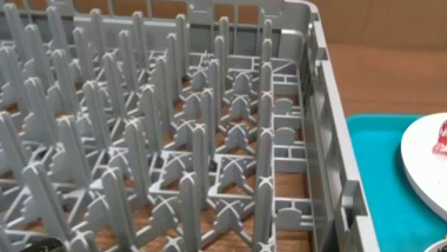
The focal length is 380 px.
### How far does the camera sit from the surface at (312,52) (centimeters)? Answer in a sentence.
The distance from the camera to the surface at (312,52) is 42.4 centimeters.

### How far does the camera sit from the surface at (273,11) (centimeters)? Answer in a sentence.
The distance from the camera to the surface at (273,11) is 49.7 centimeters.

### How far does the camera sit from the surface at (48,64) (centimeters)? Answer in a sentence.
The distance from the camera to the surface at (48,64) is 47.2 centimeters.

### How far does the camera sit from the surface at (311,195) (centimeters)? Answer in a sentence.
The distance from the camera to the surface at (311,195) is 33.9 centimeters.

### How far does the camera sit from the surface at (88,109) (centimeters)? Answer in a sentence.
The distance from the camera to the surface at (88,109) is 36.0 centimeters.

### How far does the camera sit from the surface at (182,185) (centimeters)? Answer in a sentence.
The distance from the camera to the surface at (182,185) is 25.7 centimeters.

